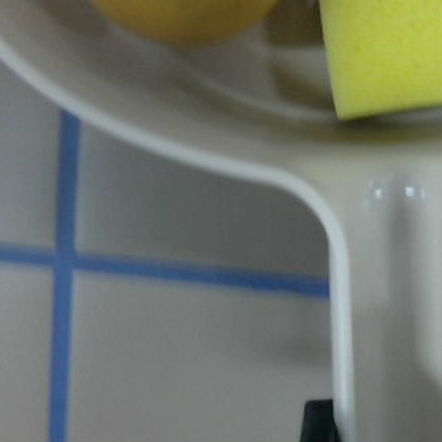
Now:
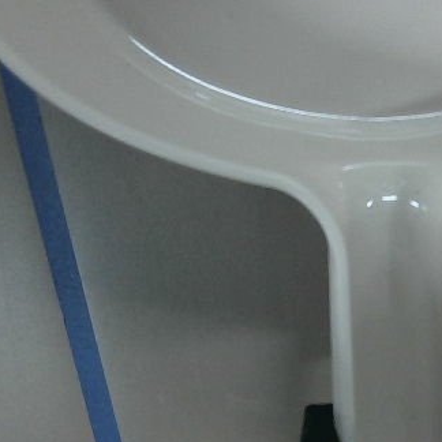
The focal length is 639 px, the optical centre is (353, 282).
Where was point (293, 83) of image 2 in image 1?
out of view
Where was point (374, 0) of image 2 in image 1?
out of view
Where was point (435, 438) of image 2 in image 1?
moved
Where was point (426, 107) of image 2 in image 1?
out of view
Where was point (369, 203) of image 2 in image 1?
moved
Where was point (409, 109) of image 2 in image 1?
out of view
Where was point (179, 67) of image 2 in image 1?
out of view
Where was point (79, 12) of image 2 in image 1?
out of view
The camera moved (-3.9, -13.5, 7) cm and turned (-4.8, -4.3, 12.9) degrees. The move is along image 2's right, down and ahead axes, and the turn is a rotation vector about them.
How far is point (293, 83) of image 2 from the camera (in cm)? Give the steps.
Match in image 1: out of view, so can't triangulate
Depth by eye ≈ 18.8 cm
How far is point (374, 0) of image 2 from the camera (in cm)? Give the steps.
Match in image 1: out of view, so can't triangulate
Depth by eye ≈ 18.3 cm
